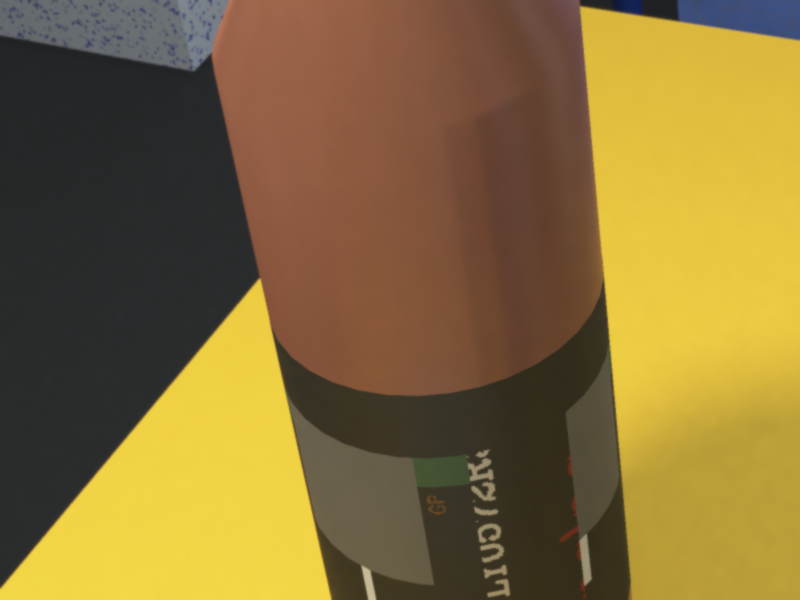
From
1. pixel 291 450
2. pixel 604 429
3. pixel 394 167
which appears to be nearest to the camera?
pixel 394 167

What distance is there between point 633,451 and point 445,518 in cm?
18.4

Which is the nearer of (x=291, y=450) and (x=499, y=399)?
(x=499, y=399)

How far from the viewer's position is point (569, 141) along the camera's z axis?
486mm

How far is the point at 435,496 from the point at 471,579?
0.03 meters

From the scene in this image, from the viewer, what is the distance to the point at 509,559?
21.46 inches

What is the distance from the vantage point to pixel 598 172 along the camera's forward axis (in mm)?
829

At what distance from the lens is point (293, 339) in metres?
0.52

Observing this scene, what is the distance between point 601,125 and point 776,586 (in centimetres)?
26.3

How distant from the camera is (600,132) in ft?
2.79

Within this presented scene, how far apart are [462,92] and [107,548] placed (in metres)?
0.30

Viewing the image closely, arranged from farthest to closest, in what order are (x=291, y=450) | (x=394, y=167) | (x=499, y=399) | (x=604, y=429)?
(x=291, y=450) > (x=604, y=429) > (x=499, y=399) > (x=394, y=167)

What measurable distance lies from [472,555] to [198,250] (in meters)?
1.64

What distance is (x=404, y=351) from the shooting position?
498 millimetres

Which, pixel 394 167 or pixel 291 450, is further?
pixel 291 450

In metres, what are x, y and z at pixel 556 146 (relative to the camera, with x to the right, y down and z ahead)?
(0.036, -0.036, 0.481)

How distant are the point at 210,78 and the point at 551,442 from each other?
192.4cm

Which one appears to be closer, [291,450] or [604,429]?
[604,429]

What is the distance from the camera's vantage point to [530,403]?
0.52 metres

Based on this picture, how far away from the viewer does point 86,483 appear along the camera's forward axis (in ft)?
6.25

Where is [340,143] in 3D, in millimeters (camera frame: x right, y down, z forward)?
(-13, -35, 461)

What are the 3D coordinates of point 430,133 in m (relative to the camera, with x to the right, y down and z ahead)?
(0.007, -0.037, 0.458)

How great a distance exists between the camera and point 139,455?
2.411 ft
